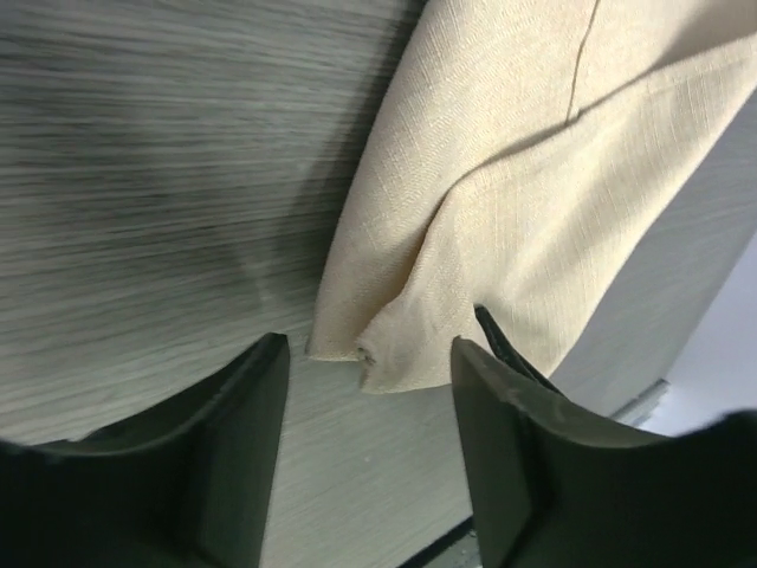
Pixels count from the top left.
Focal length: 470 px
hand lateral shift for the napkin at (521, 166):
0.064 meters to the right
the napkin at (521, 166) ahead of fingertips along the gripper's axis:
0.083 meters
